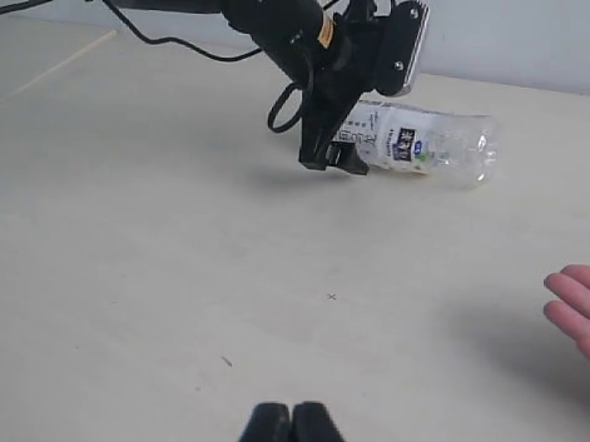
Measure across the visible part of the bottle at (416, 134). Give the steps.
Real size ≈ 5.7 cm
Edge pixels: (412, 170), (420, 110)
Size in pixels = √((420 - 412)² + (170 - 110)²) = 61 px
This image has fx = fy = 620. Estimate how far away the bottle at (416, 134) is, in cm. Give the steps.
Depth = focal length · real size / size in pixels = 620 · 5.7 / 61 = 57.9 cm
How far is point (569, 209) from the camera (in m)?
0.549
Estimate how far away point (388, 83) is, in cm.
47.7
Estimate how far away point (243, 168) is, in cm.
68.8
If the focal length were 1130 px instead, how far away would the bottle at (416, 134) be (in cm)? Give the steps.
Depth = focal length · real size / size in pixels = 1130 · 5.7 / 61 = 105.6 cm
